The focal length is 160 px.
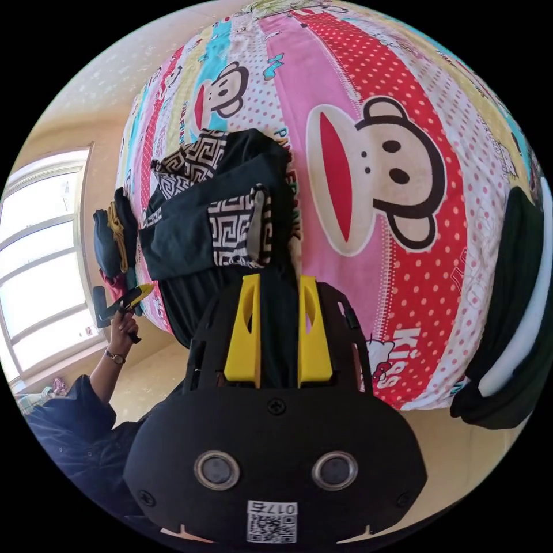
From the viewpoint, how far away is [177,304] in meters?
0.37

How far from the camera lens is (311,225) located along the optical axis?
18.7cm

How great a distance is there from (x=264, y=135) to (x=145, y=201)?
1.478 feet

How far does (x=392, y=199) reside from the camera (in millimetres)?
132

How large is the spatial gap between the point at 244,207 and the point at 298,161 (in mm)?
93

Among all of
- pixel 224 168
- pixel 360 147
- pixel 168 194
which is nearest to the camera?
pixel 360 147

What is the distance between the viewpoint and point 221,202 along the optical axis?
214 millimetres

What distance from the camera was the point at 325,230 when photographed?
17.8 centimetres

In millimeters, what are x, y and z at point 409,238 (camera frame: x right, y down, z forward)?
(147, -47, 136)

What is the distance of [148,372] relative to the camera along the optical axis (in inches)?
42.00

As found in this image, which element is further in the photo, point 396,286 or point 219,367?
point 396,286

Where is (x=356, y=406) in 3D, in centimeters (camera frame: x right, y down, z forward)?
(2.9, 4.4, 4.2)

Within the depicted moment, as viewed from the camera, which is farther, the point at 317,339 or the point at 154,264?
the point at 154,264

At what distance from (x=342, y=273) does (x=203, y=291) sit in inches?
9.91

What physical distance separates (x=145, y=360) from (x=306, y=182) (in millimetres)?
1895

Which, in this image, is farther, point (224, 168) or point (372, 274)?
point (224, 168)

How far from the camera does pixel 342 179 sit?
15.3 centimetres

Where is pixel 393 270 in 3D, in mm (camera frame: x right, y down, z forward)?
(132, -12, 151)

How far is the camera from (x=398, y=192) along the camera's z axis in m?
0.13

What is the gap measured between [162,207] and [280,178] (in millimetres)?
299

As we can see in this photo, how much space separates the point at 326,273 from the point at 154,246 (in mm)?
387

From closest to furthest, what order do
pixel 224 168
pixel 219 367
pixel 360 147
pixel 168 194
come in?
pixel 219 367 → pixel 360 147 → pixel 224 168 → pixel 168 194

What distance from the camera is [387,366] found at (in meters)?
0.17
